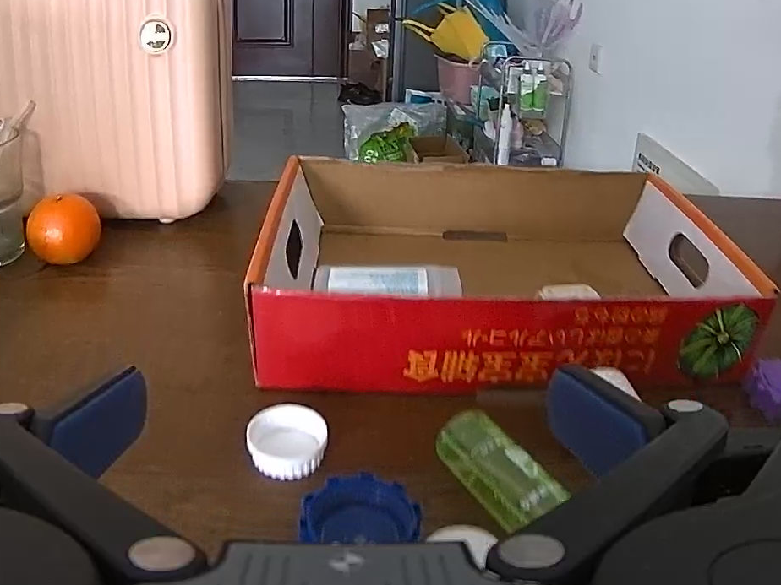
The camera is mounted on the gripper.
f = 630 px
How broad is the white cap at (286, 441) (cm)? 4.2 centimetres
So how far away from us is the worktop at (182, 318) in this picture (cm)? 43.1 centimetres
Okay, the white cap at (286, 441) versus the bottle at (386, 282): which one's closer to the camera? the white cap
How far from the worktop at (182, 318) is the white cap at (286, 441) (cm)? 15.7 centimetres
